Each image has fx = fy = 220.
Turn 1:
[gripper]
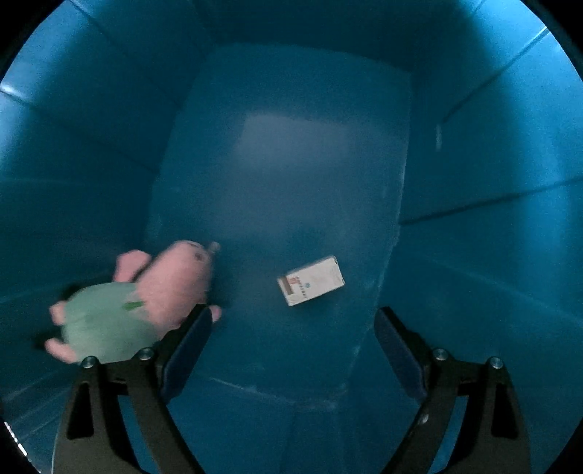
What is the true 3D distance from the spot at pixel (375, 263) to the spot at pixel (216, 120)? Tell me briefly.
26.5 cm or so.

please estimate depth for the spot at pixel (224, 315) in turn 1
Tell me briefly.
About 25.8 cm.

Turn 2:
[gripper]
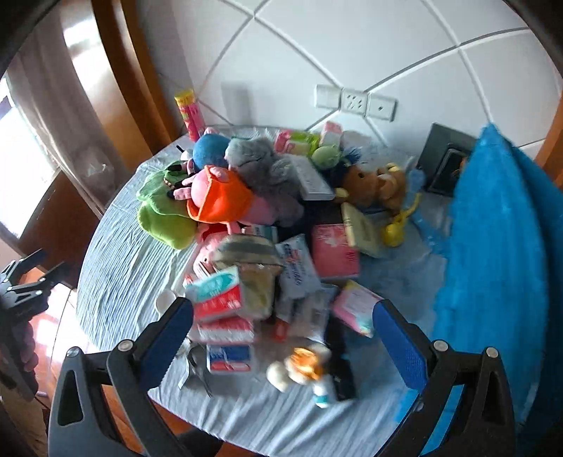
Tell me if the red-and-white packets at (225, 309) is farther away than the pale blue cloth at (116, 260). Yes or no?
No.

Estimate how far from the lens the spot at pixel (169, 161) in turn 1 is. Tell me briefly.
Looks like 25.5 cm.

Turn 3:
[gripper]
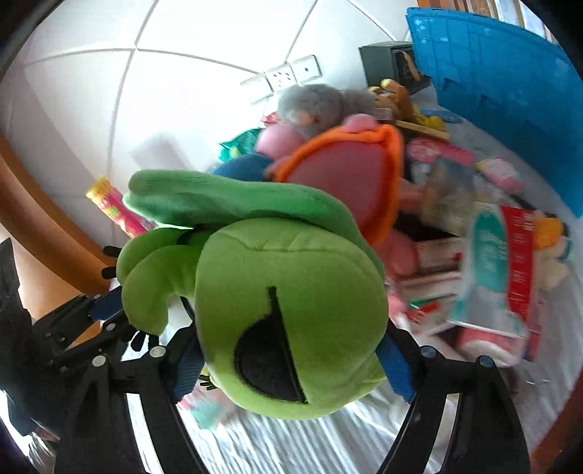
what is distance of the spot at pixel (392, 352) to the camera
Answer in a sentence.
I'd say 8.0 cm.

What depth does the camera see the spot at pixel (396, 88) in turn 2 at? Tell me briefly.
Looks like 46.5 cm.

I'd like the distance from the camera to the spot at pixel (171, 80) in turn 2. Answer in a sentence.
The camera is 63.0 cm from the spot at pixel (171, 80) in turn 2.

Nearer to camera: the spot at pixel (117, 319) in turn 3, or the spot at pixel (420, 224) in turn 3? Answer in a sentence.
The closer one is the spot at pixel (117, 319) in turn 3.

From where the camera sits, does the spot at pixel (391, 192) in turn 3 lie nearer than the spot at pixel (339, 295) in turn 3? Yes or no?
No.

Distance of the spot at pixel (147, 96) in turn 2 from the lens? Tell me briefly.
Somewhere near 59.9 cm.

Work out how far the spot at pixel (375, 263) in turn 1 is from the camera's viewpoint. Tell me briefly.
Somewhere near 24.1 cm.

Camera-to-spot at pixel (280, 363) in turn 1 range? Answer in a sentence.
It's 25.4 cm away.

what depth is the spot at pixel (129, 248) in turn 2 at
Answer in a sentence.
The depth is 50.3 cm.

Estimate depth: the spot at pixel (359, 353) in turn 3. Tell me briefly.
Around 8.1 cm.

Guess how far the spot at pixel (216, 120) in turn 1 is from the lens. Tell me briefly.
Estimated at 24.8 cm.

